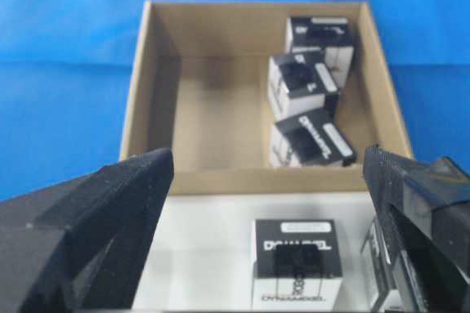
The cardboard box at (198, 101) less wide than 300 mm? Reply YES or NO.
YES
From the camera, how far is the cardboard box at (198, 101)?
523 mm
